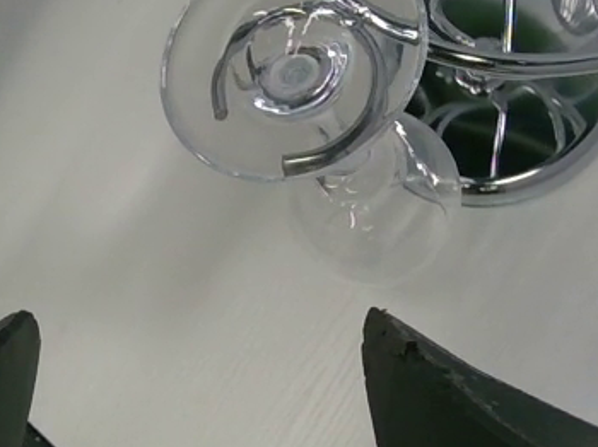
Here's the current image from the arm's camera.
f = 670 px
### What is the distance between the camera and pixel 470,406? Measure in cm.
Around 9.5 cm.

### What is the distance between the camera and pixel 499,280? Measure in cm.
Around 38.5 cm.

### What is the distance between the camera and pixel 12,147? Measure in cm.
Around 48.4 cm.

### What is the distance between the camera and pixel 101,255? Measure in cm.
Around 45.0 cm.

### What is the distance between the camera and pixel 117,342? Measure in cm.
Around 43.5 cm.

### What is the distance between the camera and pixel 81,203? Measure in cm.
Around 46.0 cm.

